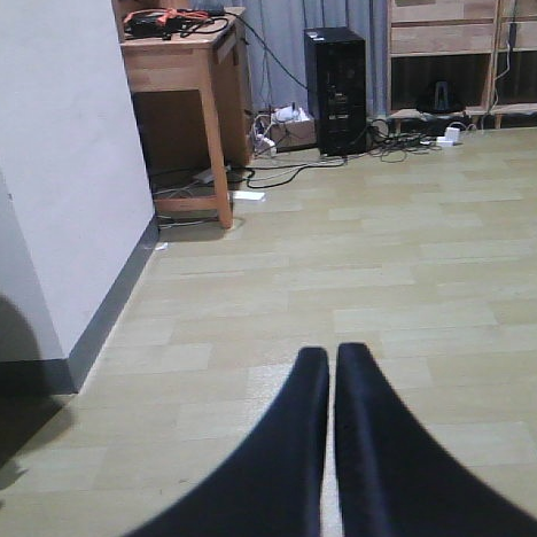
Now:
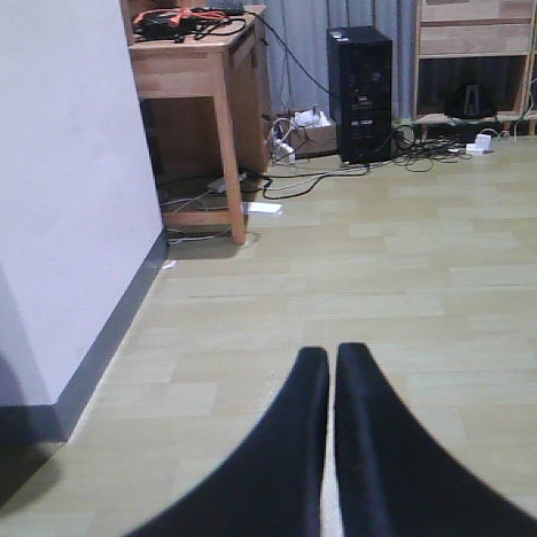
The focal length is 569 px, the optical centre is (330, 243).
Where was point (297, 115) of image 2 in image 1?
[277, 111]
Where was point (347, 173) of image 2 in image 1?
[325, 165]
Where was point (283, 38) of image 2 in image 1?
[263, 37]
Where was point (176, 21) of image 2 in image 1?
[163, 20]
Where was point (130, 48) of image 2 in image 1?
[121, 45]
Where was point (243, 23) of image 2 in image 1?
[226, 22]
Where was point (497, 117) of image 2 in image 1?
[465, 112]
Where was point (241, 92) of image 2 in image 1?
[224, 88]
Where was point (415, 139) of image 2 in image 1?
[389, 133]
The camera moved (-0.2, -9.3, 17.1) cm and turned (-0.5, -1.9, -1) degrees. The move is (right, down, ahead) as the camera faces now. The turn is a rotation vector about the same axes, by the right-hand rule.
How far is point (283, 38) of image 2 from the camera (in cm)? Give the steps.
Match in image 1: (263, 37)
Lens distortion: small
Without the rotation = (263, 37) rotated by (0.5, 1.9, 1) degrees = (286, 31)
Shift in y = 31 - 38 = -7 px, too small to triangulate
Estimated depth ≈ 329.1 cm
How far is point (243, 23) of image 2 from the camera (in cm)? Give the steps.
Match in image 1: (226, 22)
Lens distortion: small
Without the rotation = (226, 22) rotated by (0.5, 1.9, 1) degrees = (249, 16)
Shift in y = 16 - 23 = -7 px, too small to triangulate
Estimated depth ≈ 210.5 cm
